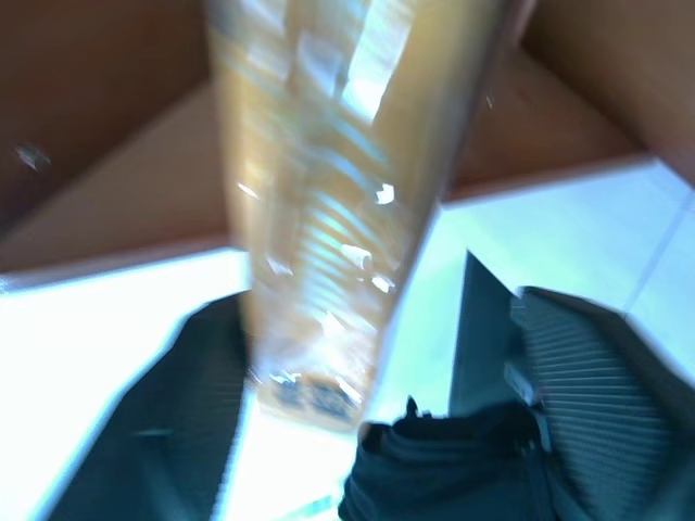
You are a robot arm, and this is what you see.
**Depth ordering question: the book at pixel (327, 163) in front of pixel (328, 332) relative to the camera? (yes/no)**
Yes

